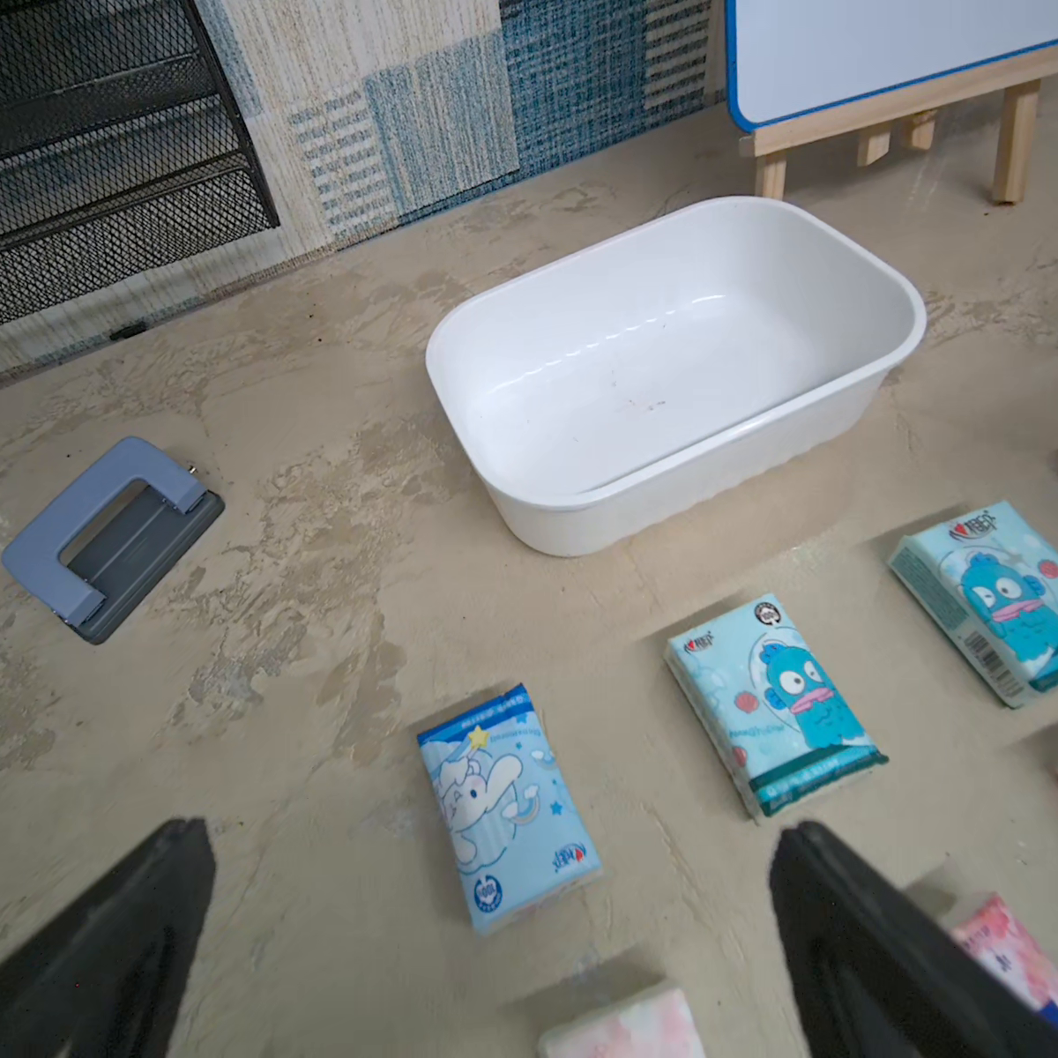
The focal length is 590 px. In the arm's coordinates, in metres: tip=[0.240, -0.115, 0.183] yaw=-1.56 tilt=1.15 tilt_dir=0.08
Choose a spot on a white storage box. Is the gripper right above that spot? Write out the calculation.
White storage box: at (603, 523)
Spot straight below the gripper: (563, 945)
Offset right in the image: about 0.033 m
Offset up in the image: about 0.153 m
Image right, in the arm's axes = (cos(yaw), sin(yaw)) = (cos(-1.56), sin(-1.56)) = (0.011, -1.000)
Image up, in the arm's axes = (-sin(yaw), cos(yaw)) = (1.000, 0.011)
Move = offset right * image right + offset up * image up = 0.033 * (0.011, -1.000) + 0.153 * (1.000, 0.011) = (0.153, -0.031) m
Goal = tip + move = (0.240, -0.115) + (0.153, -0.031) = (0.393, -0.146) m
Length of the move = sqrt(0.153^2 + (-0.031)^2) = 0.156 m
Lined up (within 0.02 m)? 0.156 >= 0.02, so no
